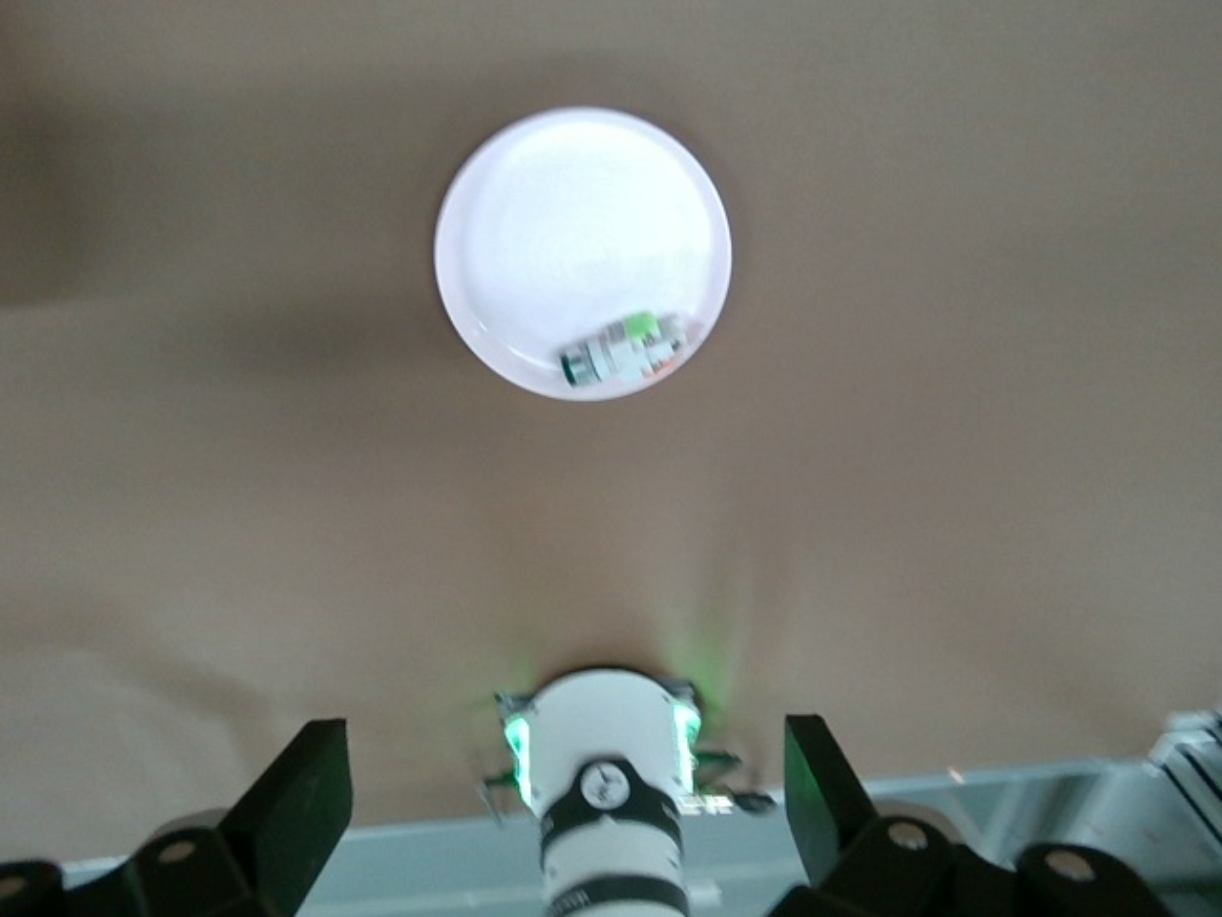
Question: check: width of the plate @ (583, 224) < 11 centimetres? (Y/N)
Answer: N

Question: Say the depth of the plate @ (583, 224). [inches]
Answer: The range from the camera to the plate @ (583, 224) is 18.2 inches.

